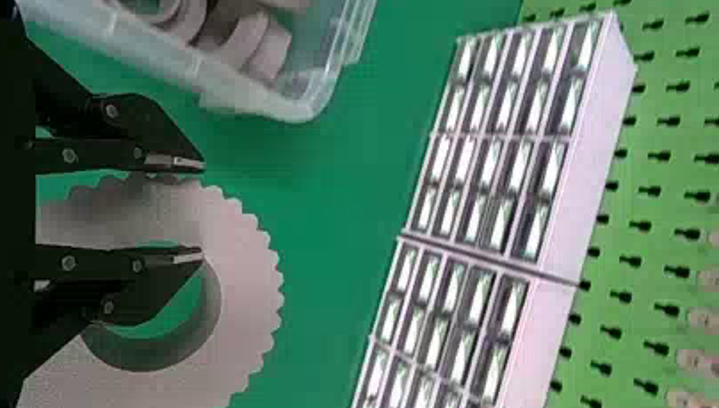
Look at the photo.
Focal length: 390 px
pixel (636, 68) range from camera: 56.5 centimetres
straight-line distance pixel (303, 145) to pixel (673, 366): 52.6 centimetres
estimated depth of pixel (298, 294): 50.0 centimetres
